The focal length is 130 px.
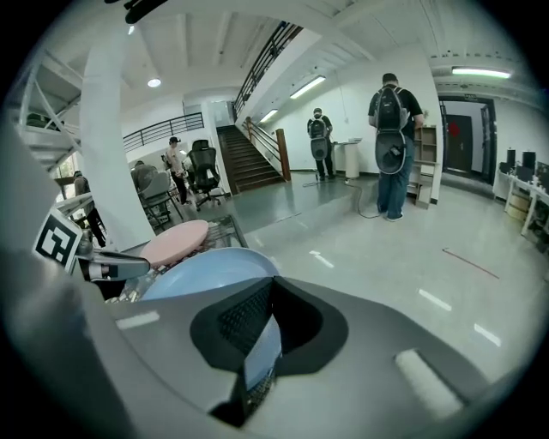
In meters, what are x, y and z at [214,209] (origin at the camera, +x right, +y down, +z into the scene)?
(-1.002, -0.058, 1.979)

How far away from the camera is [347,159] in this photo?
7.471 ft

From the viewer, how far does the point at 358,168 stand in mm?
2307

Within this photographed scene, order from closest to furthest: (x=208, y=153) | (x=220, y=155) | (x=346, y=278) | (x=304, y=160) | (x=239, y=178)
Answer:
(x=346, y=278), (x=208, y=153), (x=220, y=155), (x=239, y=178), (x=304, y=160)

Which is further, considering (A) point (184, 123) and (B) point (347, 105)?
(A) point (184, 123)

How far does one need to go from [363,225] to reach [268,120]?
574.4cm

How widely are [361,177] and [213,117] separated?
125.94 inches

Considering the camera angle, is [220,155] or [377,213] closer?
[377,213]

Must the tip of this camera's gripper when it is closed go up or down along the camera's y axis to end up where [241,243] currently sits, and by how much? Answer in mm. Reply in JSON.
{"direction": "down", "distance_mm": 30}

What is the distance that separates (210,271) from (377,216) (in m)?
1.86

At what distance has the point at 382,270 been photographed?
0.74m

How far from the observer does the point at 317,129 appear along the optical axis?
2.19 m

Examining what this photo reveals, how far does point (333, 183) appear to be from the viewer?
2.19 meters

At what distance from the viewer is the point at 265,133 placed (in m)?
3.35

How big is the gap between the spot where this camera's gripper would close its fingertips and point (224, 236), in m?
0.34

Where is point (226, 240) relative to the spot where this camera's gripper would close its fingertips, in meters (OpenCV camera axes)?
(-0.147, 0.031, 0.268)

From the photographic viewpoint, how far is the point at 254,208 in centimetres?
170.8

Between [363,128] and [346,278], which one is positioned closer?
[346,278]

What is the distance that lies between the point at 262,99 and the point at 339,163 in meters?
2.76

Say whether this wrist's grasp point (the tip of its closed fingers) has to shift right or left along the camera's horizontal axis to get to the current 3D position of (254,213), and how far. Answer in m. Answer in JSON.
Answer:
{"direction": "left", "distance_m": 0.261}

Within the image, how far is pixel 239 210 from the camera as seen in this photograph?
1.75 metres

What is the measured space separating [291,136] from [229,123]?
11.889ft

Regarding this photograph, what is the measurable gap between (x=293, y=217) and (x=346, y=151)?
199.2 centimetres

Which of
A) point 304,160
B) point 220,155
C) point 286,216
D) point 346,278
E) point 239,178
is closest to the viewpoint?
point 346,278

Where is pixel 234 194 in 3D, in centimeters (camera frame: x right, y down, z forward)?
(-89.2, -40.5, 265.5)

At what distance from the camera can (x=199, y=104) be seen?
456.1 cm

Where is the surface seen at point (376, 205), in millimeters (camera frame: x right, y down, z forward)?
(1512, -118, 1675)
